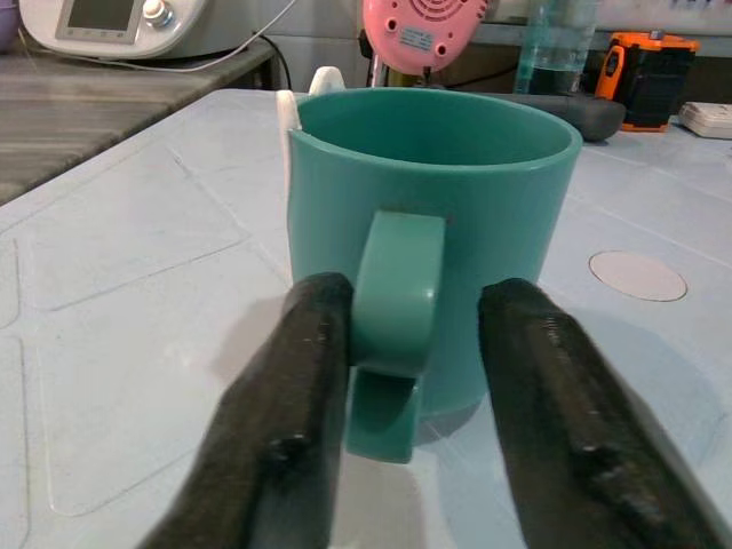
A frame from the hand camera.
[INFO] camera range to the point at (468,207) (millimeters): 113
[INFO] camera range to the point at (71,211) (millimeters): 284
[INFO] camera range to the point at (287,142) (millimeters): 135
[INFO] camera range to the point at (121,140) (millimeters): 411
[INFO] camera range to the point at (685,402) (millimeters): 180
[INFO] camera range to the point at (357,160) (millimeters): 111
